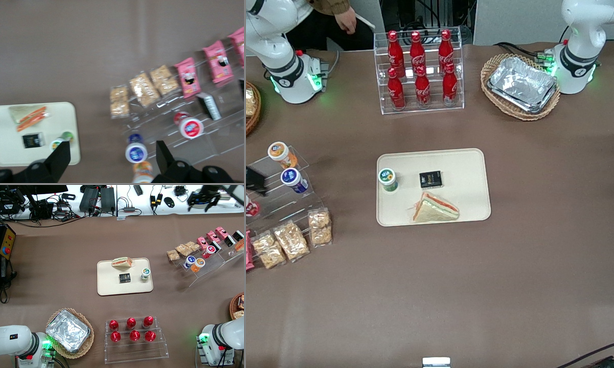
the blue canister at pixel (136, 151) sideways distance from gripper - 4.3cm right.
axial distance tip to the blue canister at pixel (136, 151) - 23.4cm.
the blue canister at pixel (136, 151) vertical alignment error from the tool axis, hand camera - 14.5cm down.
